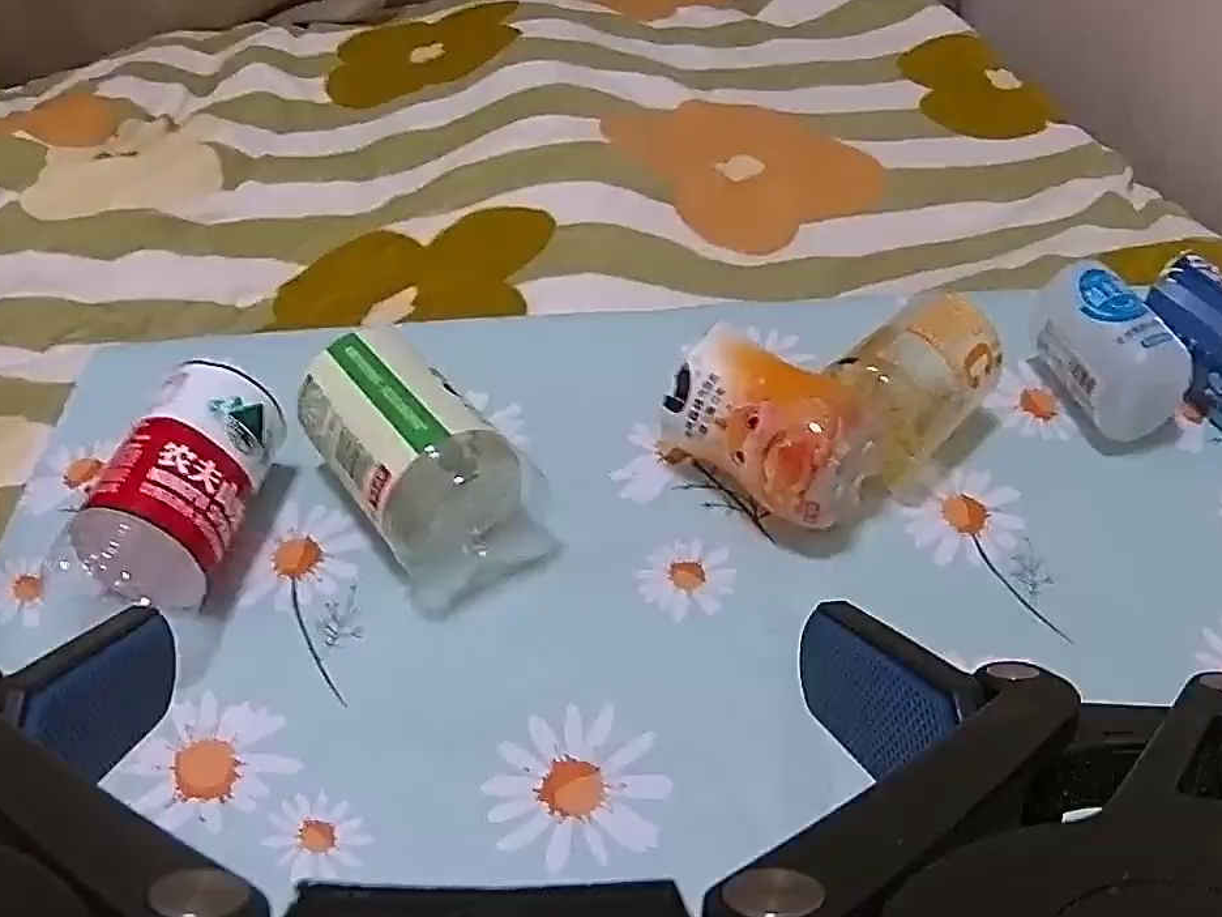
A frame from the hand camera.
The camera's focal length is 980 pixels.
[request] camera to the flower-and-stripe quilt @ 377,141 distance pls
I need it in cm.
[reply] about 107.6cm
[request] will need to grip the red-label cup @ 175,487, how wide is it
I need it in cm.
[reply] about 6.0cm
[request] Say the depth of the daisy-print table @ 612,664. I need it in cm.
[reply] about 35.1cm
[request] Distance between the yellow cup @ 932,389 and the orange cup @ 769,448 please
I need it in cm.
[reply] about 8.2cm
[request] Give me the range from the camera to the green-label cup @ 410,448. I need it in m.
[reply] about 0.359m
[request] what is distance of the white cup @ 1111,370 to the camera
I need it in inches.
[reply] about 15.1in
